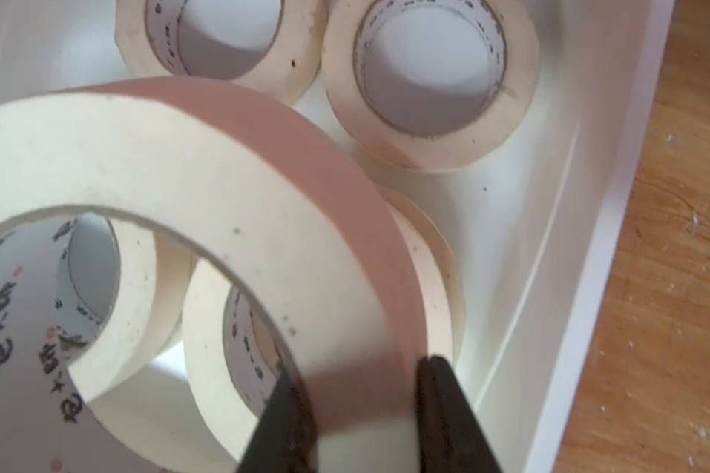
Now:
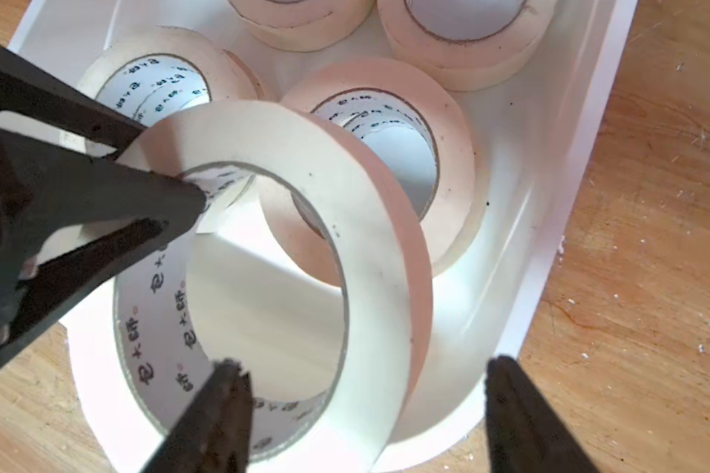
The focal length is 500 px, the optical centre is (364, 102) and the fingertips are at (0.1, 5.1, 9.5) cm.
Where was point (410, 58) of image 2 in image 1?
[366, 154]
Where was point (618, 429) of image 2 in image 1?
out of view
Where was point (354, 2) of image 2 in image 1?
[294, 82]
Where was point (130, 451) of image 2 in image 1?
out of view
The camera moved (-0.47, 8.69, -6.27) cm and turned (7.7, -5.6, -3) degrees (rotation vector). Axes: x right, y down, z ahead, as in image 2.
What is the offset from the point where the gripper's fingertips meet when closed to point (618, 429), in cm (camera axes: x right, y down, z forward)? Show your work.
Same point in image 1: out of view, so can't triangulate
Estimated depth ≈ 27.4 cm
Right of the camera ≈ 13.9 cm
Down from the camera ≈ 16.8 cm
From the fingertips = (right, down, depth) − fingertips = (13.9, 16.8, 27.4) − (0.1, 5.1, 9.5) = (13.8, 11.7, 17.9) cm
Would the fingertips close on that exact spot? no
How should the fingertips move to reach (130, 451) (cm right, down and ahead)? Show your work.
Same point in image 1: out of view, so can't triangulate
Estimated depth ≈ 15.6 cm
Right of the camera ≈ -7.3 cm
Down from the camera ≈ 10.2 cm
From the fingertips = (right, down, depth) − fingertips = (-7.3, 10.2, 15.6) − (0.1, 5.1, 9.5) = (-7.4, 5.1, 6.1) cm
Would the fingertips close on that exact spot? no
